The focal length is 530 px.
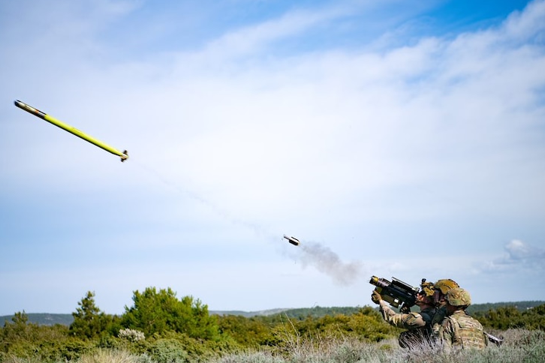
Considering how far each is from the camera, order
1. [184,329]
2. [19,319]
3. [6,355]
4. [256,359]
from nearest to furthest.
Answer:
[256,359], [6,355], [184,329], [19,319]

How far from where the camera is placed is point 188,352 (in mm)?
15541

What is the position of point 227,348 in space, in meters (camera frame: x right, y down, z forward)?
(-1.50, 5.50, 17.37)

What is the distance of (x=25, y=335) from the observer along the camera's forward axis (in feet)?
86.7

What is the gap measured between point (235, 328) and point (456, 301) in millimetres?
23581

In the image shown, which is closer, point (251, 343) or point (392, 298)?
point (392, 298)

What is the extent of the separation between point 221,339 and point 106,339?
5803 millimetres

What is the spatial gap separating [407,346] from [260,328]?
18.6m

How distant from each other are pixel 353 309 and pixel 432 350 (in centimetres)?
6644

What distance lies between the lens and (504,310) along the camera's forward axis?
33.1m

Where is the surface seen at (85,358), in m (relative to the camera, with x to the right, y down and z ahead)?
(-4.17, 3.95, 11.71)

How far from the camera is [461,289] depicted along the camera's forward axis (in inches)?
388

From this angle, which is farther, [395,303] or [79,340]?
[79,340]

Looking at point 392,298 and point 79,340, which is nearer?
point 392,298

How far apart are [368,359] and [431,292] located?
1928 millimetres

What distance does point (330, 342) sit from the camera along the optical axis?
1292 centimetres

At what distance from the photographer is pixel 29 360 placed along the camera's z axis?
12.9 meters

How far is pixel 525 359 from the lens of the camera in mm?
8439

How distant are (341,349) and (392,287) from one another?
67.3 inches

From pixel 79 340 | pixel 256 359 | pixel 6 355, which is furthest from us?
pixel 79 340

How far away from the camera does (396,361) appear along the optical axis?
9.00 m

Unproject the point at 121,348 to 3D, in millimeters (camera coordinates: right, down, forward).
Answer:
(-4534, 5011, 15738)

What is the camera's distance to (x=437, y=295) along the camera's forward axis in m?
10.4
